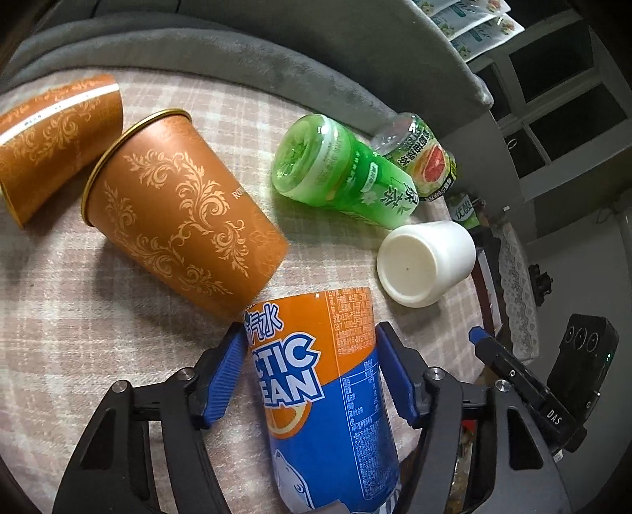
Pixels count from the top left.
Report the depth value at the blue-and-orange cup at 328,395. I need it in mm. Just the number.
81
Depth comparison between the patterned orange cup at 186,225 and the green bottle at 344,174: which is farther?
green bottle
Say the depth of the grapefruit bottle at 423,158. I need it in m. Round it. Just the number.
0.24
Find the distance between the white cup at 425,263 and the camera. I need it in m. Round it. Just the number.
0.17
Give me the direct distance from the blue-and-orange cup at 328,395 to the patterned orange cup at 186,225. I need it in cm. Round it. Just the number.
8
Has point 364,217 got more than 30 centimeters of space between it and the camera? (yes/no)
No.
